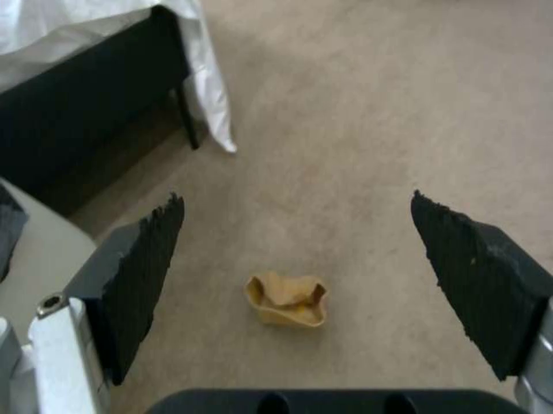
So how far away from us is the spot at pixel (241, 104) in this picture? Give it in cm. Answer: About 106.0 cm.
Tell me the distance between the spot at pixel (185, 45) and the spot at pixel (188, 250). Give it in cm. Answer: About 41.8 cm.
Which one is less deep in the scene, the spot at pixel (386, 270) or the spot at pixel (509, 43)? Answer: The spot at pixel (386, 270).
